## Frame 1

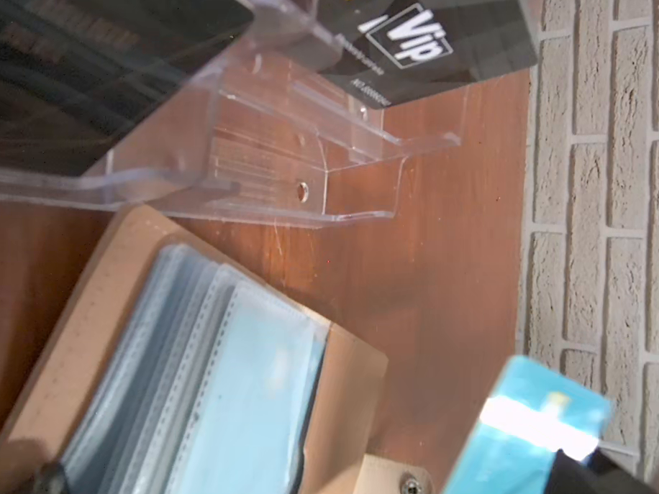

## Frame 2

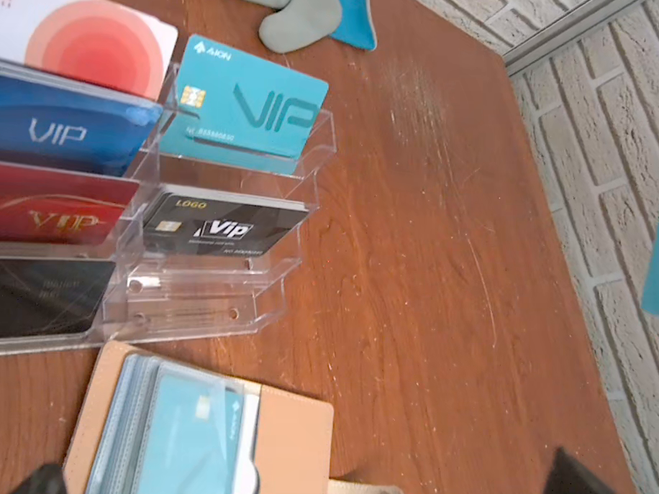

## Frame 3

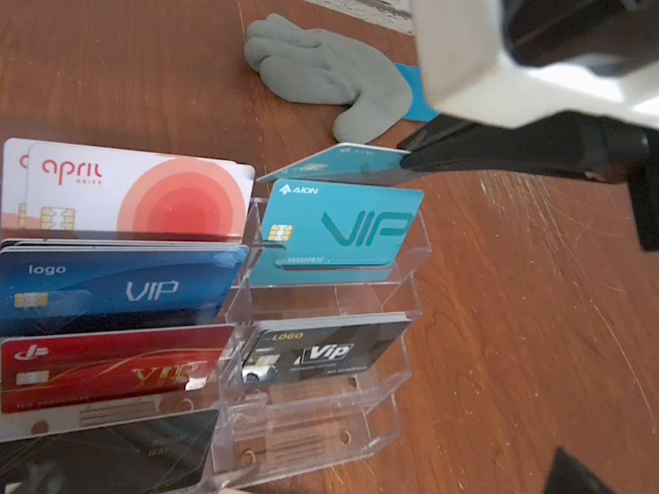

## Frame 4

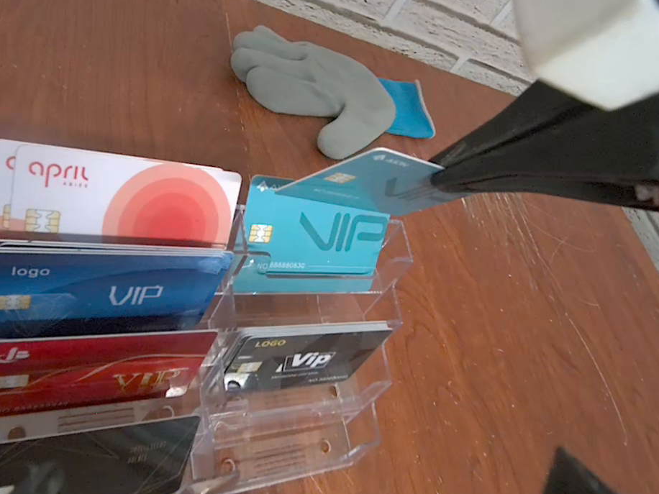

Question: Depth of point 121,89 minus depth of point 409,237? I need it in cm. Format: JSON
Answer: {"estimate_cm": -9.7}

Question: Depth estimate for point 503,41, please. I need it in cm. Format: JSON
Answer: {"estimate_cm": 63.7}

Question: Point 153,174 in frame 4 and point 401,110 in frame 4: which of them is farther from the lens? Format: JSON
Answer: {"estimate": "point 401,110 in frame 4"}

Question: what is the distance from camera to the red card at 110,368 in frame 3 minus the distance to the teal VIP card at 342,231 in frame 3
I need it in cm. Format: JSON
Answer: {"estimate_cm": -4.7}

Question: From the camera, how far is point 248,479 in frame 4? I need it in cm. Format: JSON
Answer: {"estimate_cm": 26.5}

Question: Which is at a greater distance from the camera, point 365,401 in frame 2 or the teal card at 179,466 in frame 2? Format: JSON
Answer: {"estimate": "point 365,401 in frame 2"}

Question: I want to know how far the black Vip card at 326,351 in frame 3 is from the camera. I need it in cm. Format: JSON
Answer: {"estimate_cm": 25.8}

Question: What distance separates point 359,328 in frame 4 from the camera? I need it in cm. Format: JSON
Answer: {"estimate_cm": 25.4}

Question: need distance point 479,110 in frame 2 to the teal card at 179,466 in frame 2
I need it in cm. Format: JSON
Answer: {"estimate_cm": 58.8}

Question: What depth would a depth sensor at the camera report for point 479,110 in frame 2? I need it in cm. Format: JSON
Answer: {"estimate_cm": 68.1}

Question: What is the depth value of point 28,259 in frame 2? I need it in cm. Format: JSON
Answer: {"estimate_cm": 19.6}

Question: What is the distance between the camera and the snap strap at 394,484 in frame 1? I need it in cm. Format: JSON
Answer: {"estimate_cm": 24.8}

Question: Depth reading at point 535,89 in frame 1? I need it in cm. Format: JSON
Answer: {"estimate_cm": 72.8}

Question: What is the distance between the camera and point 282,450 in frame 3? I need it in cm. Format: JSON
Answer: {"estimate_cm": 27.8}

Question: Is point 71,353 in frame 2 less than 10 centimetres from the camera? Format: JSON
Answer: {"estimate": false}

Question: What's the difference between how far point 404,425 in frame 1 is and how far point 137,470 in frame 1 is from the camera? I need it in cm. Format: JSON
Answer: {"estimate_cm": 19.4}

